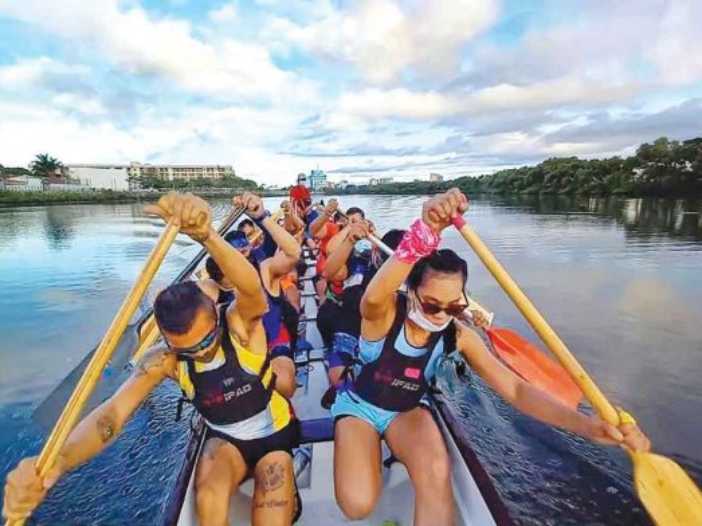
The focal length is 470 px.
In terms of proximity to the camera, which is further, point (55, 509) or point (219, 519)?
point (55, 509)

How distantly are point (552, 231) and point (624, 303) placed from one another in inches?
516

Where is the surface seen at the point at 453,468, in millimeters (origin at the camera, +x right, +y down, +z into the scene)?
(632, 1297, 2995)

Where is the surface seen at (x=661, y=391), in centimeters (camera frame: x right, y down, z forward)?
(376, 157, 604)

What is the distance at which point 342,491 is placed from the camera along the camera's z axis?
8.94ft

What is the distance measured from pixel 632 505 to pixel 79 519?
15.1ft

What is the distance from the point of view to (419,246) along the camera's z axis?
2.45 meters

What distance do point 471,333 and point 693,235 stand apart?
69.8 feet

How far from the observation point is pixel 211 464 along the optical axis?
2.55 metres

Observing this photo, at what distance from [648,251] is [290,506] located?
1673 centimetres

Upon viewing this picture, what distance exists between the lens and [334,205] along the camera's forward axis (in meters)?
8.28

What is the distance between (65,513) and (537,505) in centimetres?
398

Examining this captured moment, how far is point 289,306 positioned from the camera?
4.70m

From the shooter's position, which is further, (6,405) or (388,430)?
(6,405)

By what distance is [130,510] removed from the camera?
3840 millimetres

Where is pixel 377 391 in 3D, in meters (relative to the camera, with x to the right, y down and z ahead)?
(0.16, 0.79, 2.90)

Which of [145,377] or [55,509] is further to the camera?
[55,509]

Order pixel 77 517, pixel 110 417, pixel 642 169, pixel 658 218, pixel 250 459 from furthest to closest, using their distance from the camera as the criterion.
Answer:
pixel 642 169 → pixel 658 218 → pixel 77 517 → pixel 250 459 → pixel 110 417

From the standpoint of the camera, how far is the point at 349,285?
16.6 feet

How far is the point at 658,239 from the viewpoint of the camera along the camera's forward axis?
1890cm

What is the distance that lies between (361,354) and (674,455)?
3788 mm

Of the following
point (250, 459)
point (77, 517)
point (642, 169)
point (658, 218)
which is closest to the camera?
point (250, 459)

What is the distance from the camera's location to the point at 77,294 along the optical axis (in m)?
10.8
